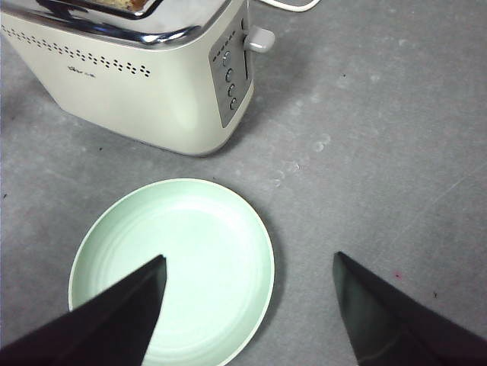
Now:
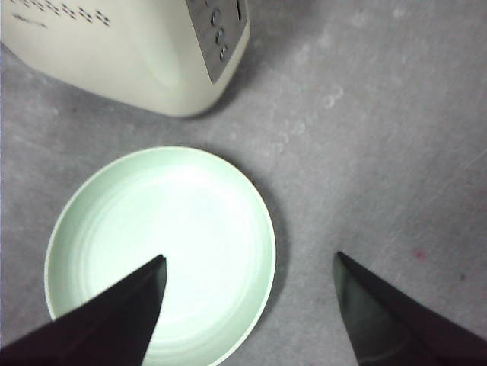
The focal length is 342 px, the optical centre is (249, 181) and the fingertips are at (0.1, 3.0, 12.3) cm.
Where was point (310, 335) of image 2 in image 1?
[303, 346]
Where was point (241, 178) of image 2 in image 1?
[244, 205]
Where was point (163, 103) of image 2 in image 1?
[180, 142]
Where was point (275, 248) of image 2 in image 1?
[274, 266]
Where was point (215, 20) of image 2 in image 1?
[229, 77]
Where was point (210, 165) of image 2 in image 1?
[218, 195]
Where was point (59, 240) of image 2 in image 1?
[83, 259]
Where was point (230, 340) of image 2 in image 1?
[233, 346]
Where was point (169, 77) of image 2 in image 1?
[188, 121]
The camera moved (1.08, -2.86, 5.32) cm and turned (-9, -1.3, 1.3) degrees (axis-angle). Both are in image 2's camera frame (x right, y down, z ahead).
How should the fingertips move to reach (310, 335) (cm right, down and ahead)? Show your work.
In image 1: (303, 346)
Lens distortion: small
Without the rotation = (303, 346) rotated by (9, 1.3, -1.3) degrees = (310, 283)
Shift in y = 283 - 335 = -52 px
Pixels from centre = 283 - 181 = 102 px
Depth = (focal length * move down - pixels from centre * move ahead) / shift = (342 * (-2.86) - 102 * 5.32) / (-52) = (-978.12 - 542.64) / (-52) = -1520.76 / (-52) = 29.2 cm
Right of the camera: about 5.1 cm
Down from the camera: about 13.0 cm
From the fingertips = (right, down, depth) - fingertips = (5.1, 13.0, 29.2) - (0.1, 3.0, 12.3) = (5.0, 10.0, 16.9) cm
Between the fingers? no
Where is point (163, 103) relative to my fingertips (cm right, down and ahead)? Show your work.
In image 1: (180, 142)
Lens distortion: small
Without the rotation = (180, 142) rotated by (9, 1.3, -1.3) degrees = (185, 88)
Shift in x = 185 - 163 = 22 px
Pixels from centre = 185 - 249 = -64 px
Depth = (focal length * move right - pixels from centre * move ahead) / shift = (342 * 1.08 - (-64) * 5.32) / 22 = (369.36 - (-340.48)) / 22 = 709.84 / 22 = 32.3 cm
Right of the camera = (x - centre x) * depth / focal length = (163 - 249) * 32.3 / 342 = -8.1 cm
Down from the camera = (y - centre y) * depth / focal length = (103 - 181) * 32.3 / 342 = -7.4 cm
From the fingertips = (right, down, depth) - fingertips = (-8.1, -7.4, 32.3) - (0.1, 3.0, 12.3) = (-8.2, -10.4, 20.0) cm
Between the fingers? no
